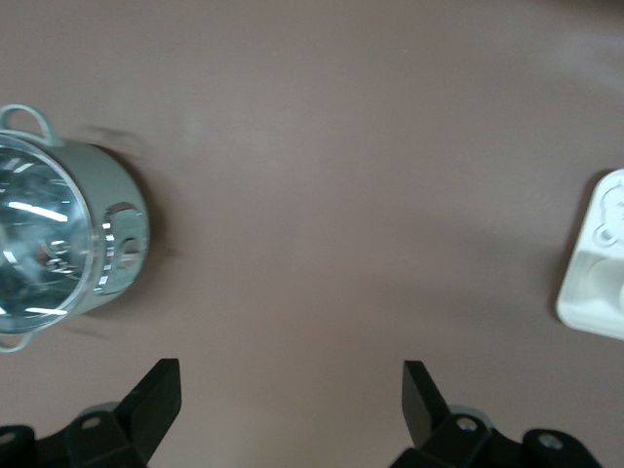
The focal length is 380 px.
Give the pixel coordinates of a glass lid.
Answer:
(34, 245)

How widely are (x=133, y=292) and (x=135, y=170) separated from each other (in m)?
0.188

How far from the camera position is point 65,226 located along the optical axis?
52.0 cm

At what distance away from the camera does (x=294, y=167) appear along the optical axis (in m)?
0.535

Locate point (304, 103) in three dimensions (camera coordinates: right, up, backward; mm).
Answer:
(-14, 186, -522)

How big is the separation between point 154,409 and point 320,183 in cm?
43.4

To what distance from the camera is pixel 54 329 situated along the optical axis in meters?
0.609

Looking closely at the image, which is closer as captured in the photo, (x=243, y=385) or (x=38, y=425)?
(x=243, y=385)

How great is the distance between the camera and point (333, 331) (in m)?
0.563

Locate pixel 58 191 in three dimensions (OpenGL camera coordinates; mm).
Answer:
(-350, 64, -512)

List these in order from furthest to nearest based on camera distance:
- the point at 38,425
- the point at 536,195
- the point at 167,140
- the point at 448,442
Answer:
the point at 38,425 > the point at 167,140 > the point at 536,195 > the point at 448,442

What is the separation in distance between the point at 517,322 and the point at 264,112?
0.465 metres

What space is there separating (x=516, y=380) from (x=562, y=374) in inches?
2.51

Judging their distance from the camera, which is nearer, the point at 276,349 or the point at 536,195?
the point at 536,195

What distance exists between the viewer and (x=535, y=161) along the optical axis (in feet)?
1.653

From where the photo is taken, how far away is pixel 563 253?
0.517 meters

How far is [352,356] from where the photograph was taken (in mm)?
566

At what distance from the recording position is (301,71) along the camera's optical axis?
1.693 feet
